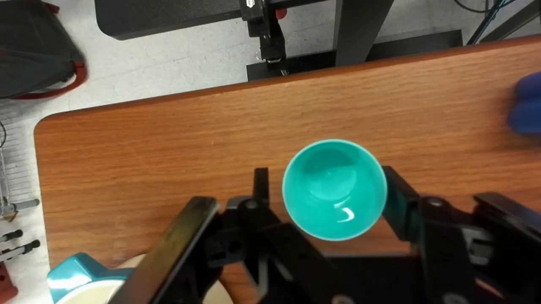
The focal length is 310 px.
Which is the far one, the point at <386, 136> or the point at <90, 29>?
A: the point at <90, 29>
B: the point at <386, 136>
A
Need the farther of the point at <95, 154> and the point at <430, 169> from the camera.
A: the point at <95, 154>
B: the point at <430, 169>
A
What's the range from the camera to the point at <367, 135>?
A: 0.420 m
B: 0.207 m
B
Estimate depth: the point at <272, 123>.
A: 0.024 m
B: 0.050 m
C: 0.219 m
D: 0.104 m
C
Tell me how far into the scene the point at <520, 38> sits, measured from the camera.
A: 0.193 m
B: 0.392 m
A
